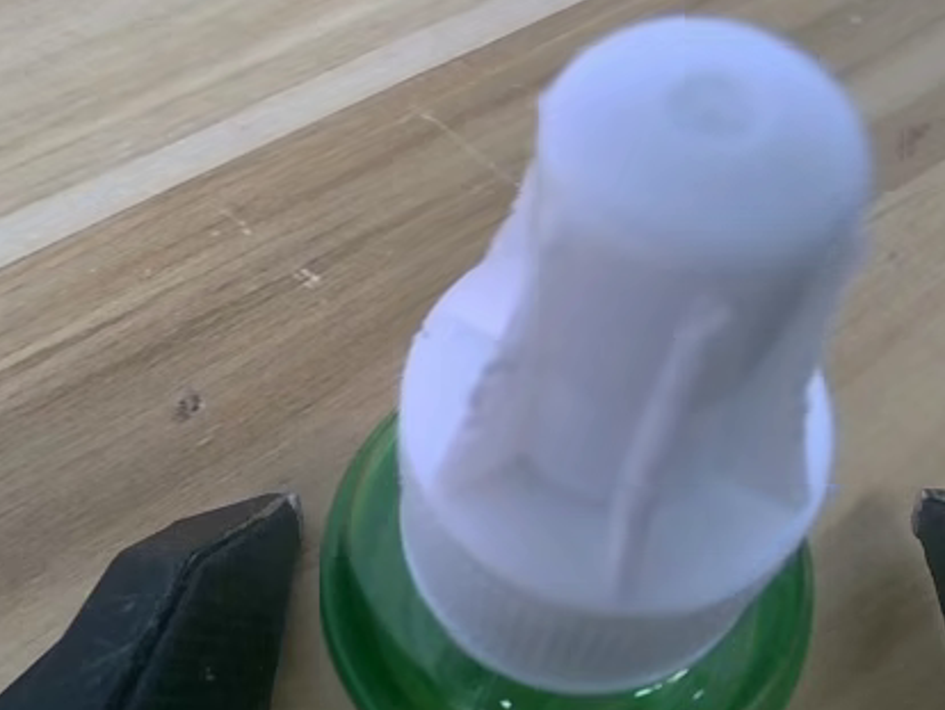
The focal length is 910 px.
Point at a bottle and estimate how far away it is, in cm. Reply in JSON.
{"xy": [567, 574], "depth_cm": 6.1}
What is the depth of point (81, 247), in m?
0.13
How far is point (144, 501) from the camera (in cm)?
10.7
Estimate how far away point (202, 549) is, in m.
0.08
